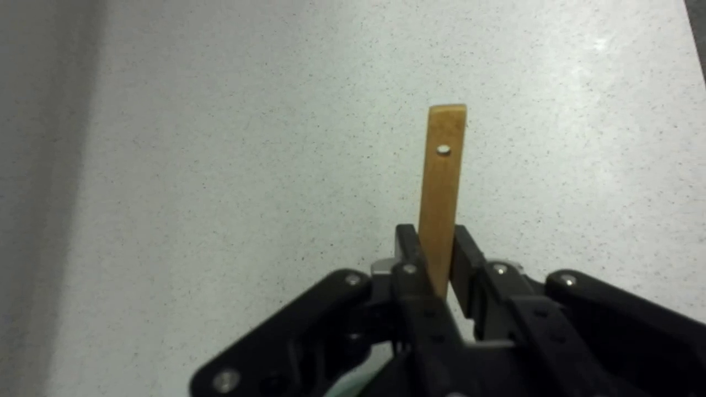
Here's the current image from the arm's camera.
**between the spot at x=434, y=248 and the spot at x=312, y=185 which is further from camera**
Of the spot at x=434, y=248 and the spot at x=312, y=185, the more remote from the camera is the spot at x=312, y=185.

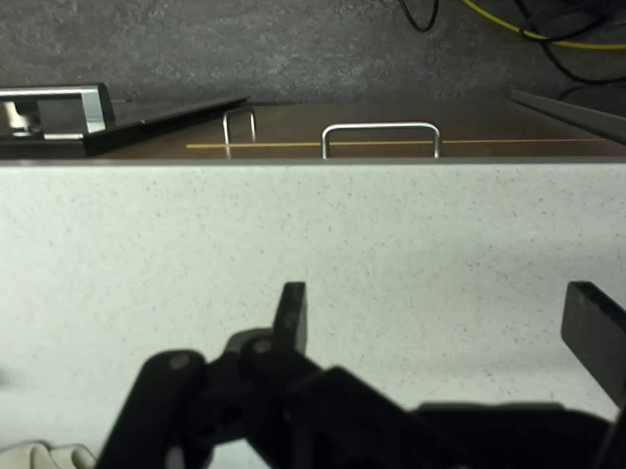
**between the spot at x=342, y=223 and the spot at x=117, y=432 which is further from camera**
Of the spot at x=342, y=223 and the spot at x=117, y=432, the more remote from the camera is the spot at x=342, y=223.

